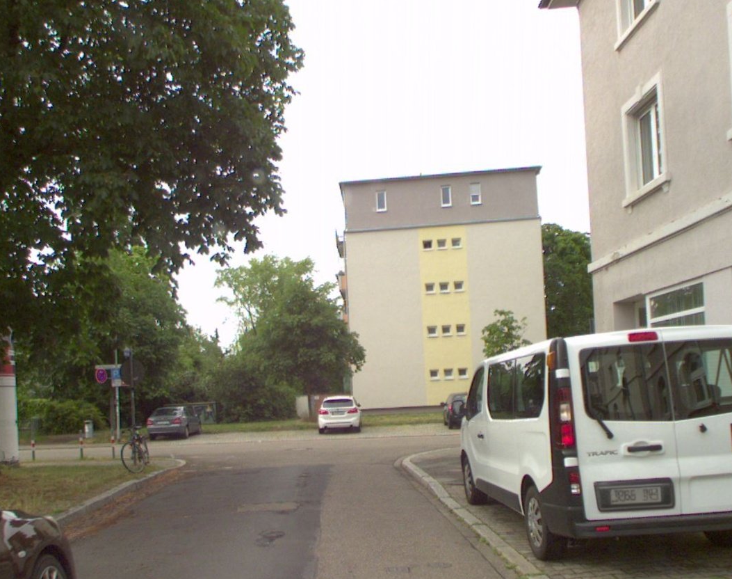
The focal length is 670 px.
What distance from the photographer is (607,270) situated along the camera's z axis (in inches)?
579

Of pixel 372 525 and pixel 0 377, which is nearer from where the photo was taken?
pixel 372 525

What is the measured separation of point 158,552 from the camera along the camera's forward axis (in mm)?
6640

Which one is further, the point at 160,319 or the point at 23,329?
the point at 160,319

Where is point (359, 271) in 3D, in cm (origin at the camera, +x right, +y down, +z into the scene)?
(-67, -105, 4481)

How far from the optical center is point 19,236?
34.7 ft

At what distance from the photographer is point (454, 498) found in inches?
382

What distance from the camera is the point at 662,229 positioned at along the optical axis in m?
12.3

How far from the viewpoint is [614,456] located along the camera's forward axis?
545 cm

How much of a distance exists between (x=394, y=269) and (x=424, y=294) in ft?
8.15

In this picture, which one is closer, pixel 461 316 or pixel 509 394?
pixel 509 394

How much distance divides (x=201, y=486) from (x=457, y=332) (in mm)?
33338

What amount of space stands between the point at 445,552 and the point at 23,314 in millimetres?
9029

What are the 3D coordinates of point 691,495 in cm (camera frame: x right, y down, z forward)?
(257, 163, 542)

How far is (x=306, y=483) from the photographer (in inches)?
463

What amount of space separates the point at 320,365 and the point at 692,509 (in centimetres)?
2712

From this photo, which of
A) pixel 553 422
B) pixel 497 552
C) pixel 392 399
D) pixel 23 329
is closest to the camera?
pixel 553 422

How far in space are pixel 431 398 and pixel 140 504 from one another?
111 feet

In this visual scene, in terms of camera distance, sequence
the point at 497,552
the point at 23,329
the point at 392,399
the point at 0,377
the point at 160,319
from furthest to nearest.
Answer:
the point at 392,399 > the point at 160,319 > the point at 0,377 > the point at 23,329 > the point at 497,552

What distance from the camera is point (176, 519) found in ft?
29.2

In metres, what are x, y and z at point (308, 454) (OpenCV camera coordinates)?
(-1.63, 4.45, 17.95)

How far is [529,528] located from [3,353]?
514 inches

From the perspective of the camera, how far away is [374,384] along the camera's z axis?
43656 mm
